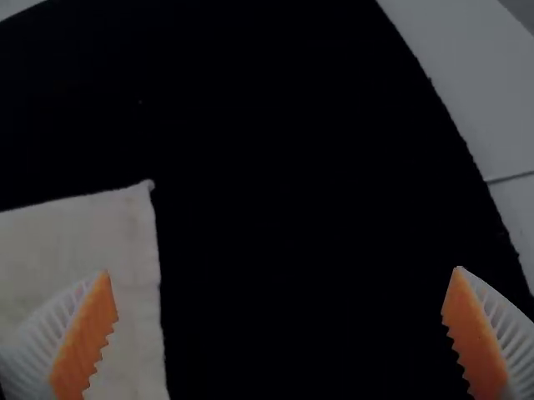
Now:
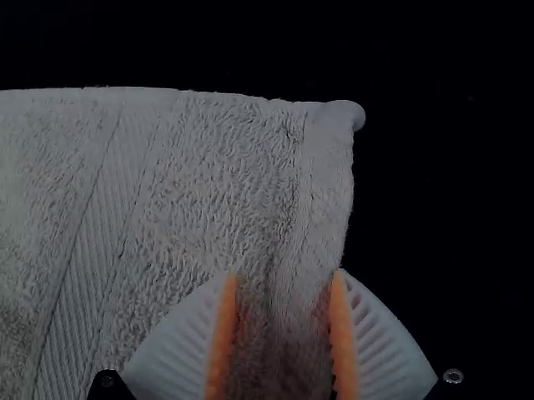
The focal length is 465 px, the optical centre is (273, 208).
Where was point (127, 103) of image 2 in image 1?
[62, 206]
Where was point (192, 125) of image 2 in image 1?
[91, 208]
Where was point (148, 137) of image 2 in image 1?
[75, 217]
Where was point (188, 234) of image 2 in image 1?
[98, 248]
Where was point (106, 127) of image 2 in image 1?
[56, 218]
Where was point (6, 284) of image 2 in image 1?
[27, 291]
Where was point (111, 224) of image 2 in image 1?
[68, 253]
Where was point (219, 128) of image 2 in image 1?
[102, 206]
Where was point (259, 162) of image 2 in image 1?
[119, 214]
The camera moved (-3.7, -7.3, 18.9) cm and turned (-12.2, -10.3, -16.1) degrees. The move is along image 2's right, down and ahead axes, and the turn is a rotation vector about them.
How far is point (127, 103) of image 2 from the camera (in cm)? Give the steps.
In image 1: (62, 206)
Lens distortion: too large to triangulate
Depth by eye ≈ 15.3 cm
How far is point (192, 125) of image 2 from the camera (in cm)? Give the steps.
In image 1: (91, 208)
Lens distortion: too large to triangulate
Depth by eye ≈ 14.5 cm
